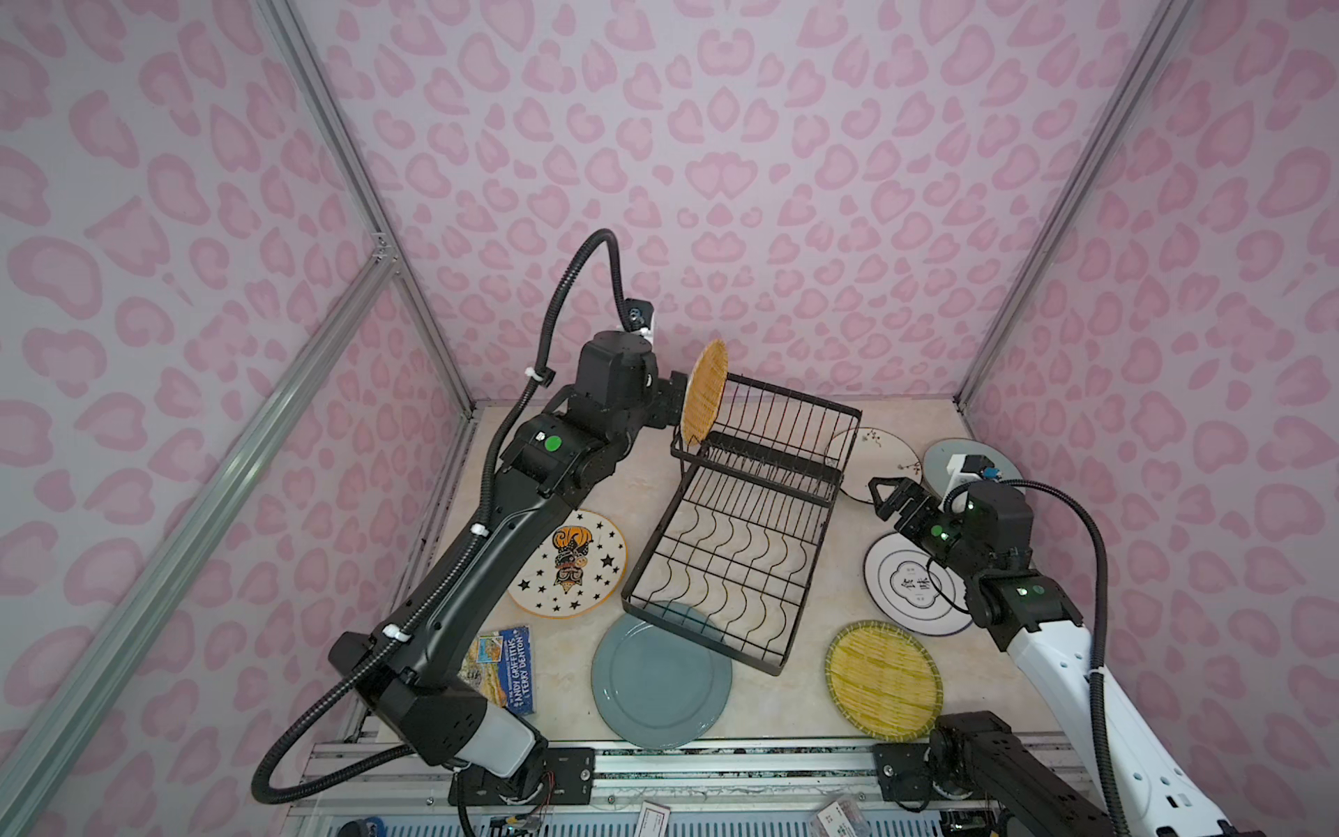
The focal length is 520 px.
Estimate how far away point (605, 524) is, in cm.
99.9
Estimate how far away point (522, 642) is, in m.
0.844
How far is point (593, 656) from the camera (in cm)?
84.6
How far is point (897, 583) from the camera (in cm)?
93.7
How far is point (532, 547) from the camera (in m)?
0.466
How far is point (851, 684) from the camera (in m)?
0.822
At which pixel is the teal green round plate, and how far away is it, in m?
(674, 694), 0.814 m
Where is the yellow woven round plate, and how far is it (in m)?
(886, 682), 0.823 m
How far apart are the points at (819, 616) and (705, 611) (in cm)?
19.6
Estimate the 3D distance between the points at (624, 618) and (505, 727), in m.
0.314
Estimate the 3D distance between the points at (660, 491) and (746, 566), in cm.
24.6
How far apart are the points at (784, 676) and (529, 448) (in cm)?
59.8
